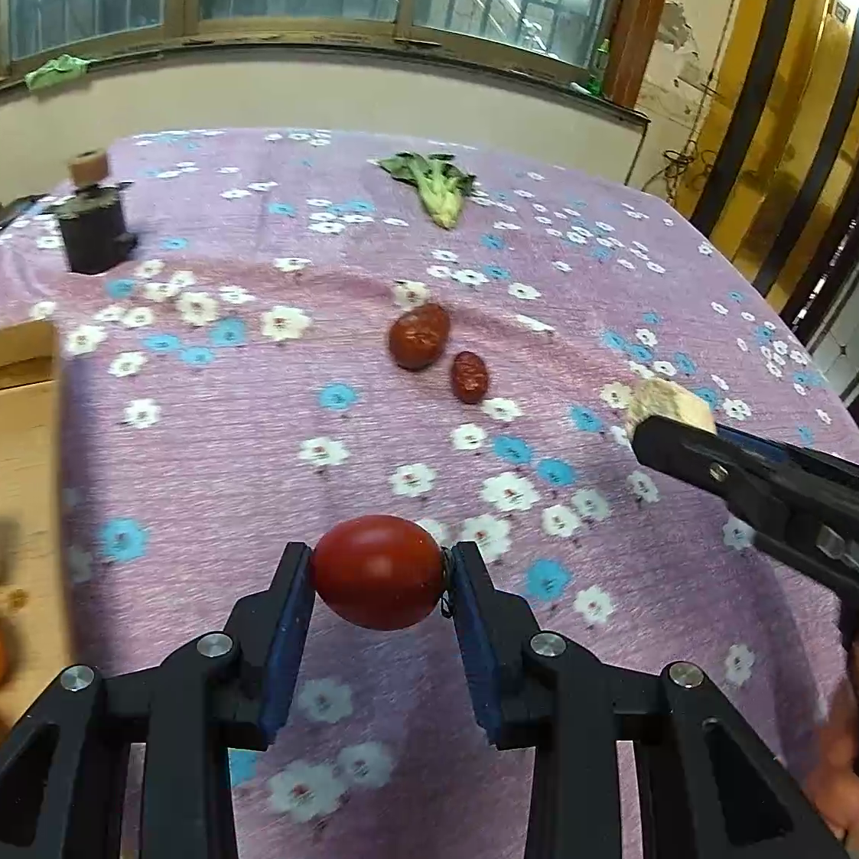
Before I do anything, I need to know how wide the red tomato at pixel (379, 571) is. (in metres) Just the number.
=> 0.03
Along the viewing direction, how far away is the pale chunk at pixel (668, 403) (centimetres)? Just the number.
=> 15
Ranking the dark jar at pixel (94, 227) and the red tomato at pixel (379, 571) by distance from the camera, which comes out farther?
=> dark jar
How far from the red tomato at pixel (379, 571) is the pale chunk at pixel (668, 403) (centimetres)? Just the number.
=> 13
